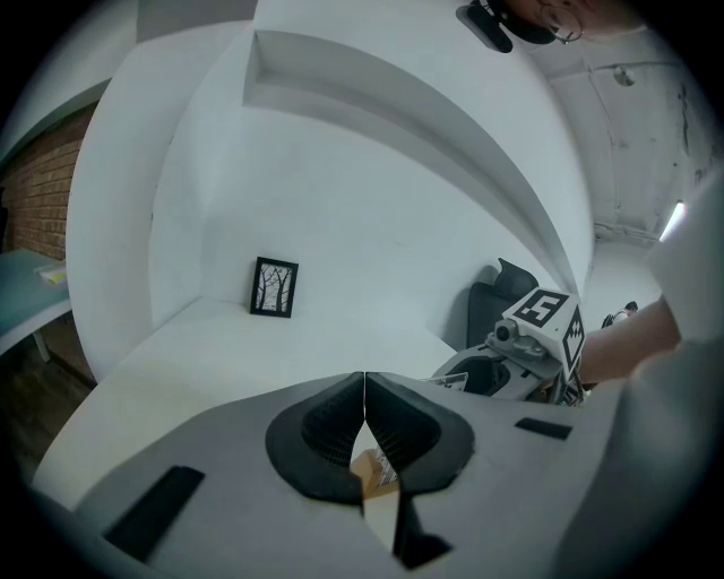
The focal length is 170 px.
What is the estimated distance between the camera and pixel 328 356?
0.35 meters

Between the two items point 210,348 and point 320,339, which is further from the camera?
point 320,339

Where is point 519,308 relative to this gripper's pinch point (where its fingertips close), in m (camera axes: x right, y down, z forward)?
(0.195, -0.029, 0.066)

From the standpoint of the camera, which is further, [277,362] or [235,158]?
[235,158]

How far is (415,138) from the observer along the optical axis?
0.43 m

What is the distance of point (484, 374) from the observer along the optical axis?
0.16m

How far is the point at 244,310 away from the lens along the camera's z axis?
403 mm

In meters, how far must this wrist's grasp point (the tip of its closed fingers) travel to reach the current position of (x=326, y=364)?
0.25

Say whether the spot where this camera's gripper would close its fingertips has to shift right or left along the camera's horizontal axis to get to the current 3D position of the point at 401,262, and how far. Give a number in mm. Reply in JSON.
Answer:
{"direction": "right", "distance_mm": 117}

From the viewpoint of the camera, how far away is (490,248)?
67.3 centimetres

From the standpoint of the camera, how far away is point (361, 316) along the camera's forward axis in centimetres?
55.8

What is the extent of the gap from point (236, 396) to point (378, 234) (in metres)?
0.50

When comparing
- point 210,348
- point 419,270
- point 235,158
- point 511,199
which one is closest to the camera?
point 210,348

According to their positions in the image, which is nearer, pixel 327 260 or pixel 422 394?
pixel 422 394

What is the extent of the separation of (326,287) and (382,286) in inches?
7.17

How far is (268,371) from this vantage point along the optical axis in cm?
25.5

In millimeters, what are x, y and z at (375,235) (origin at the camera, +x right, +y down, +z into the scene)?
(36, -161, 495)

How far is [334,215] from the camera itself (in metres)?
0.44

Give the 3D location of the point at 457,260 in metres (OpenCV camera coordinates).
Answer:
(0.376, -0.116, 0.626)

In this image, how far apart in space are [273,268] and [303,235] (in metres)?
0.12

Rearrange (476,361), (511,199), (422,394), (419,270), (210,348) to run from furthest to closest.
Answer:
(511,199) → (419,270) → (210,348) → (476,361) → (422,394)

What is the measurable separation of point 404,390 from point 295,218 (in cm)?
45.6

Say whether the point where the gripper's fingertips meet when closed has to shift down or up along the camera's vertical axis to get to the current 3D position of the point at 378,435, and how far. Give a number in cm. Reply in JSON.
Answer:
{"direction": "down", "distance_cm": 3.7}

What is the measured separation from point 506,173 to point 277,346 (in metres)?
0.96

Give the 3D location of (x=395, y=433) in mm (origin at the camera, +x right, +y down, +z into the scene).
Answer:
(17, 76, 74)

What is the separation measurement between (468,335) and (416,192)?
594 mm

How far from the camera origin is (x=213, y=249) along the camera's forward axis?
361mm
